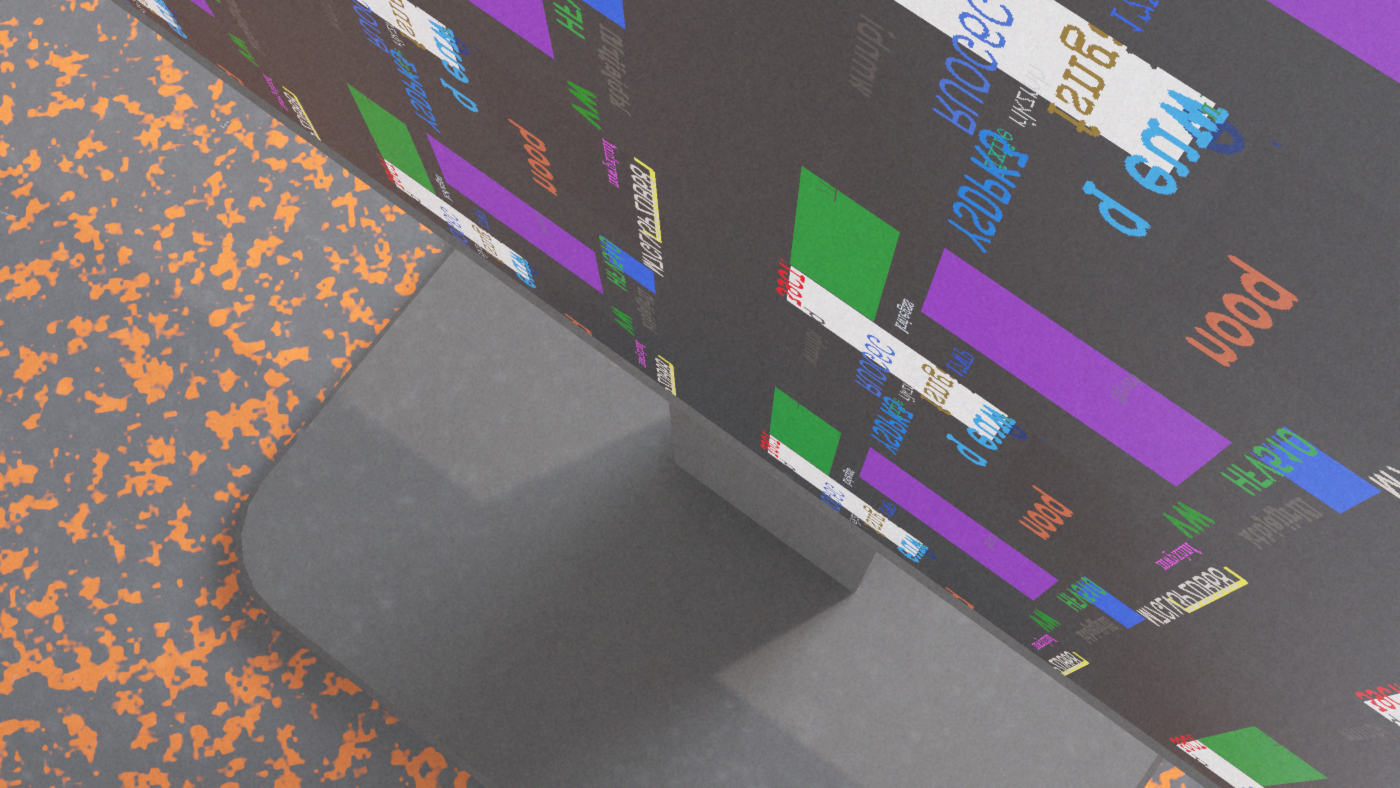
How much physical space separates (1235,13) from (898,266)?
75 mm

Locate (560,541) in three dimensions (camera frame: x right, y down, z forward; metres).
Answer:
(-0.035, 0.037, 0.415)

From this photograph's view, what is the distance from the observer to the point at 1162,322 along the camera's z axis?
14.6cm

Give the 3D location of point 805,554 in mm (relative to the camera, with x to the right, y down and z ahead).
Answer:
(26, 39, 409)

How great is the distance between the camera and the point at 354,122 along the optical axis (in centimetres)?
28.4

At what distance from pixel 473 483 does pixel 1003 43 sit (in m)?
0.310

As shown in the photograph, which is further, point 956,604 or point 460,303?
point 460,303

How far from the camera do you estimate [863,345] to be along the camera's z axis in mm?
206

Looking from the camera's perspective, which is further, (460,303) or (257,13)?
(460,303)

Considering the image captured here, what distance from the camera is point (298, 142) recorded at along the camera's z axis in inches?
17.91

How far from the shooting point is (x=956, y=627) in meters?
0.408

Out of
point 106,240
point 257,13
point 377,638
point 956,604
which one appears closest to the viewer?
point 257,13

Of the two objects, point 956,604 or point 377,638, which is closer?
point 956,604

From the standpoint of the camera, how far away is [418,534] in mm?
416

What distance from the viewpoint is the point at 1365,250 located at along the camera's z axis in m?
0.115

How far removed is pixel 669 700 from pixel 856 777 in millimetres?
48

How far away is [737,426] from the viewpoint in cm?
28.9

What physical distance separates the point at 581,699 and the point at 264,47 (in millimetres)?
187

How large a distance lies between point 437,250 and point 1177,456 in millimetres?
304

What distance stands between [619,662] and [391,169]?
15.7 cm

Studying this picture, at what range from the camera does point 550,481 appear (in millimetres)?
419

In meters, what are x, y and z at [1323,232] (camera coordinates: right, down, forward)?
(0.044, -0.011, 0.117)

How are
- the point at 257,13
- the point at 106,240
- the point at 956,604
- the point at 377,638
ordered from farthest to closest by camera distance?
the point at 106,240 > the point at 377,638 > the point at 956,604 > the point at 257,13
